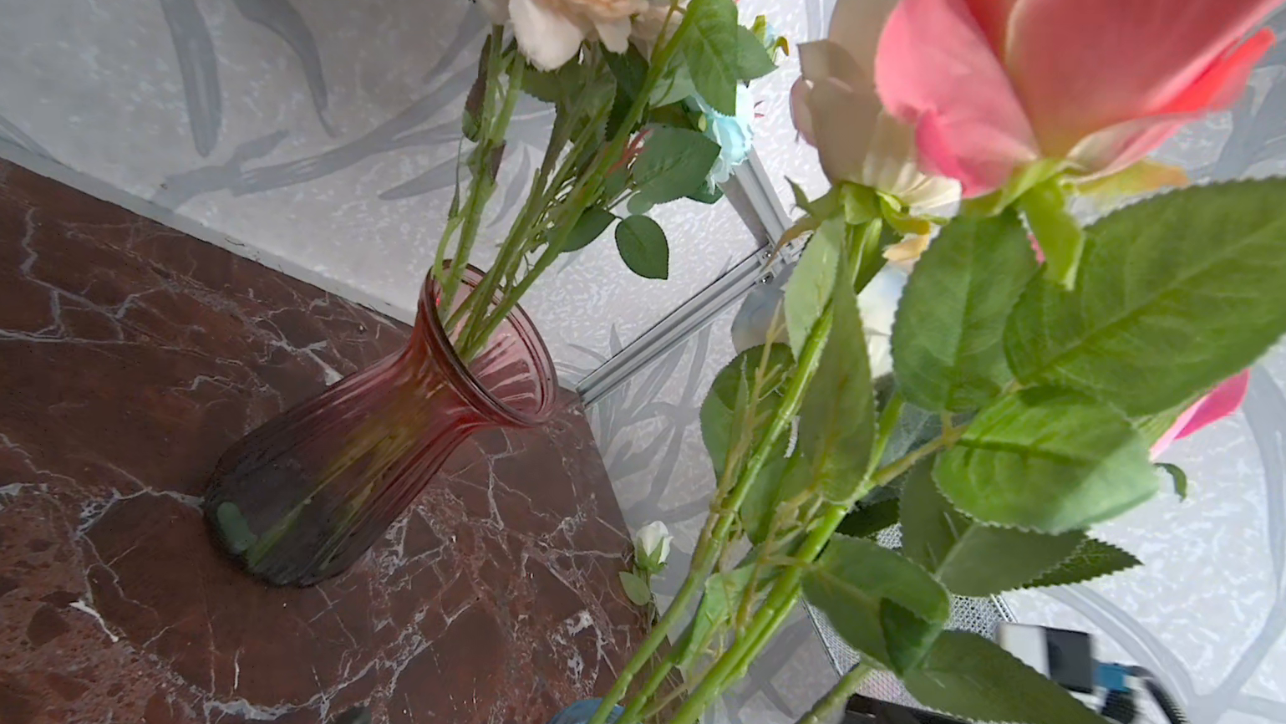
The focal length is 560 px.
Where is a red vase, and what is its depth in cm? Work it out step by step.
Position in the image: (377, 430)
Edge pixels: (234, 563), (526, 315)
Size in pixels = sqrt((526 - 234)^2 + (563 - 315)^2) = 383 px
Real size: about 22.5 cm
Distance from the camera = focal length * real size / size in pixels = 560 * 22.5 / 383 = 32.9 cm
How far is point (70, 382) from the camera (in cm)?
32.7
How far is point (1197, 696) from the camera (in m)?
0.56
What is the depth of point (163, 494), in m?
0.34
